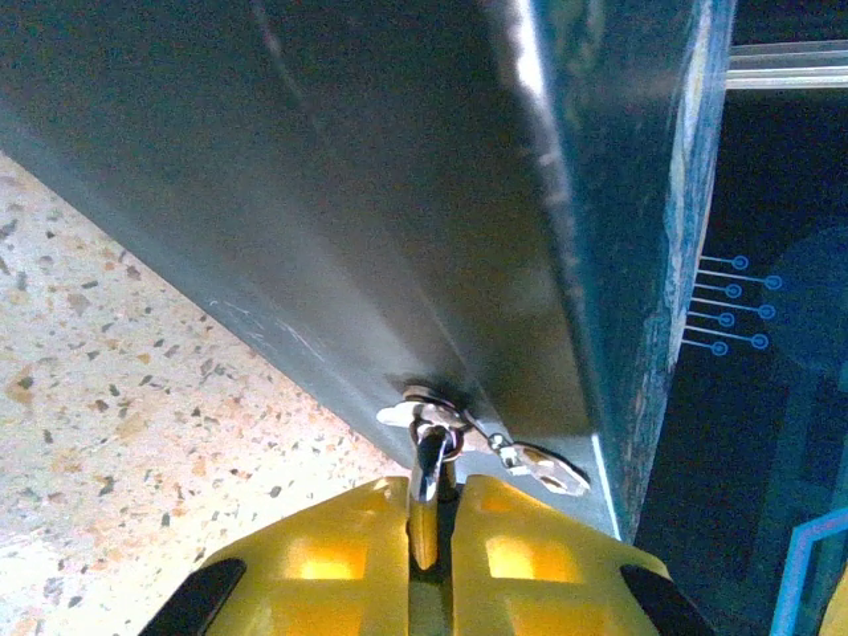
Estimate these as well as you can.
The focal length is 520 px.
How far must the end effector travel sideways and vertically to aim directly at the latch at (427, 415)?

left 0.1 centimeters / up 1.8 centimeters

Calculate the gripper-frame translation, excluding approach, that aligns the gripper with the thin key at (422, 501).

left 0.1 centimeters / up 1.3 centimeters

